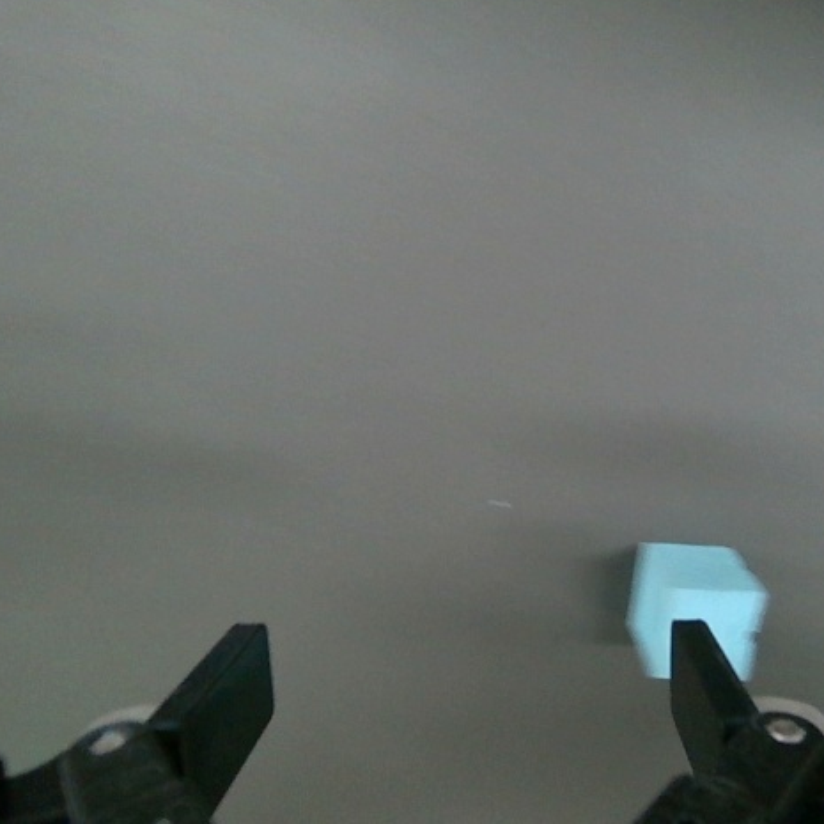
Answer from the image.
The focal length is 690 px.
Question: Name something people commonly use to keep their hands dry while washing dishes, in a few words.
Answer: A pair of rubber gloves

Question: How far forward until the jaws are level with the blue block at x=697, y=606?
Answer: roughly 22.9 centimetres

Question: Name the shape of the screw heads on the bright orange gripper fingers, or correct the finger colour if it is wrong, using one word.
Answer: Black

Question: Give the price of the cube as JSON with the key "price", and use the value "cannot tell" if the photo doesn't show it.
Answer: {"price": "cannot tell"}

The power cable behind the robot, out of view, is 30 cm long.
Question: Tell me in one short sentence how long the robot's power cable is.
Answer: The power cable is 30 cm long.

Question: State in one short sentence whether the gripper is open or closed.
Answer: The gripper is open.

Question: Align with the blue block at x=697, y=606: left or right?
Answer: right

